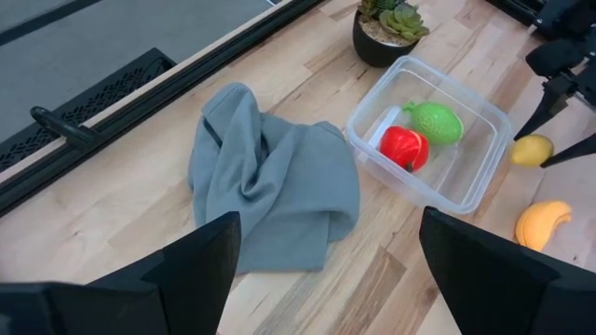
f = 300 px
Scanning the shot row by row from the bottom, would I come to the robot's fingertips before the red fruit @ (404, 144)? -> Yes
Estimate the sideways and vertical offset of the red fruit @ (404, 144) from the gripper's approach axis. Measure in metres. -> Right: 0.111 metres, then down: 0.037 metres
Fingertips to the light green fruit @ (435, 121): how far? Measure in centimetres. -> 34.2 centimetres
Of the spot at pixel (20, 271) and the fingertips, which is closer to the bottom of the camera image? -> The spot at pixel (20, 271)
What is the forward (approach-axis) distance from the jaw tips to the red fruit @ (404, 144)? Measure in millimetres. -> 249 millimetres
